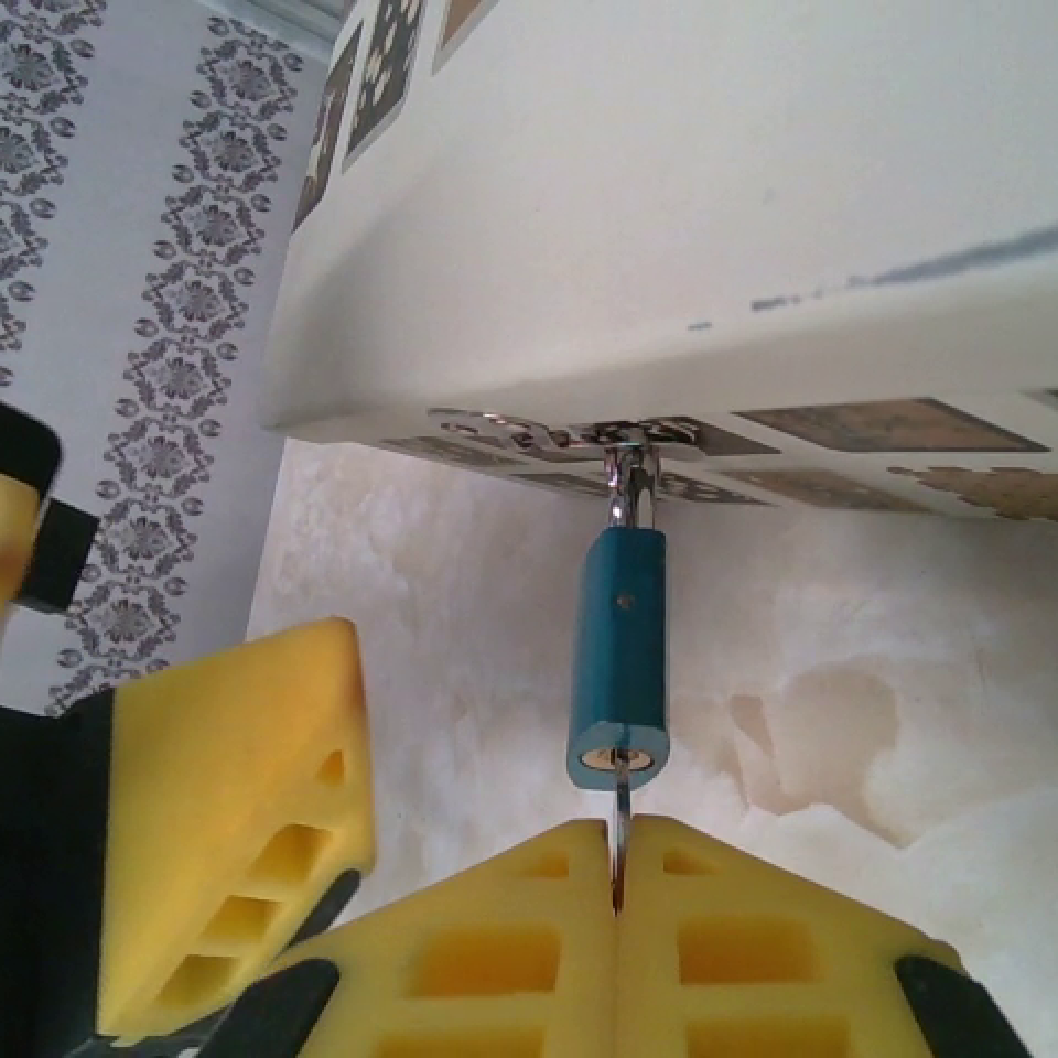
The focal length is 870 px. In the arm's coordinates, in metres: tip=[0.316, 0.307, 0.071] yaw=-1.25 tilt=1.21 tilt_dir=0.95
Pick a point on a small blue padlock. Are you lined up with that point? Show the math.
Small blue padlock: pixel (620, 664)
Spot straight below the gripper: (957, 874)
Error right in the picture ≈ 0.010 m (as if seen from straight overhead; perspective puts the point's pixel left of the landing spot)
Error up in the picture ≈ 0.020 m
Picture right, in the arm's axes = (cos(yaw), sin(yaw)) = (cos(-1.25), sin(-1.25)) = (0.315, -0.949)
Picture up, in the arm's axes = (-sin(yaw), cos(yaw)) = (0.949, 0.315)
Move = error right × picture right + error up × picture up = 0.010 × (0.315, -0.949) + 0.020 × (0.949, 0.315) = (0.022, -0.003) m
New position = tip + move = (0.316, 0.307) + (0.022, -0.003) = (0.338, 0.304) m
Length of the move = √(0.022² + (-0.003)²) = 0.022 m
Lined up (within 0.02 m)? 0.022 ≥ 0.02, so no
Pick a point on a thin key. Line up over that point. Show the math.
Thin key: pixel (620, 843)
Spot straight below the gripper: (957, 874)
Error right in the picture ≈ 0.010 m (as if seen from straight overhead; perspective puts the point's pixel left of the landing spot)
Error up in the picture ≈ 0.002 m
Picture right, in the arm's axes = (cos(yaw), sin(yaw)) = (cos(-1.25), sin(-1.25)) = (0.315, -0.949)
Picture up, in the arm's axes = (-sin(yaw), cos(yaw)) = (0.949, 0.315)
Move = error right × picture right + error up × picture up = 0.010 × (0.315, -0.949) + 0.002 × (0.949, 0.315) = (0.005, -0.009) m
New position = tip + move = (0.316, 0.307) + (0.005, -0.009) = (0.321, 0.298) m
Length of the move = √(0.005² + (-0.009)²) = 0.010 m
Already lined up (within 0.02 m)? 0.010 < 0.02, so yes
